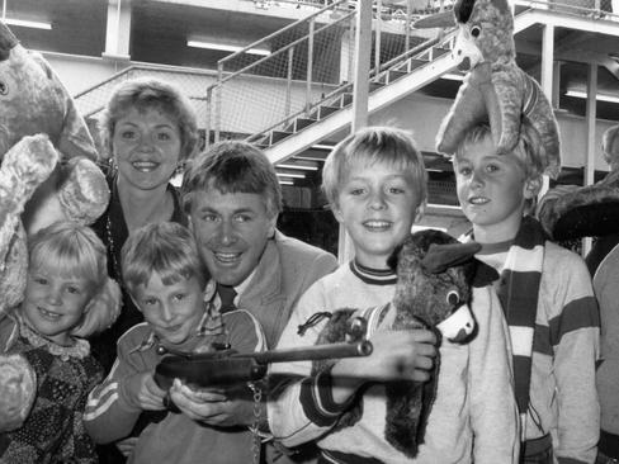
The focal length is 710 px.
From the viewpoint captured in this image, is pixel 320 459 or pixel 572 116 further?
pixel 572 116

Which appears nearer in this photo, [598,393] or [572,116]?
[598,393]

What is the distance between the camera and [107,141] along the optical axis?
98.8 inches

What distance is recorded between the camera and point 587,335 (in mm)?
1917

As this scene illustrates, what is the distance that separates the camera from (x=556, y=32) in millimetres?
10424

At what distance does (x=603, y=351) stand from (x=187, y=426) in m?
1.20

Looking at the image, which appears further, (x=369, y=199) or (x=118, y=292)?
(x=118, y=292)

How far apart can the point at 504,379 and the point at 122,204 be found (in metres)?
1.42

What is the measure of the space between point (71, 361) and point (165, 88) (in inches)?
39.4

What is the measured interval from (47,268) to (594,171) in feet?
39.6

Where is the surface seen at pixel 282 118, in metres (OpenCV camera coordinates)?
(-0.41, -1.70, 10.75)

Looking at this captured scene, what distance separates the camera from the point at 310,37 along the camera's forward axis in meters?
9.13

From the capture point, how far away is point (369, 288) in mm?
1766

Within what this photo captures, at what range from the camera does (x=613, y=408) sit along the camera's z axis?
1.99 metres

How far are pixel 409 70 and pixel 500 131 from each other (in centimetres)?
828

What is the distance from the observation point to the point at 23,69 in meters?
1.96

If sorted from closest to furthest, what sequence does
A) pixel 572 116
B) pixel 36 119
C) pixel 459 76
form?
pixel 36 119, pixel 459 76, pixel 572 116

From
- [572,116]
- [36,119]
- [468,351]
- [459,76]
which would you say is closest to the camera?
[468,351]

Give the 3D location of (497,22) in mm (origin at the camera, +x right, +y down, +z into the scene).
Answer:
(568, -634, 2134)

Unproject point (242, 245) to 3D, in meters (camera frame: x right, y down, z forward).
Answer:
(-0.20, 0.04, 2.16)

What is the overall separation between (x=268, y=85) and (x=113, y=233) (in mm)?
8746

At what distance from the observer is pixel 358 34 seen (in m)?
4.34

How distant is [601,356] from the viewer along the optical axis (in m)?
2.03
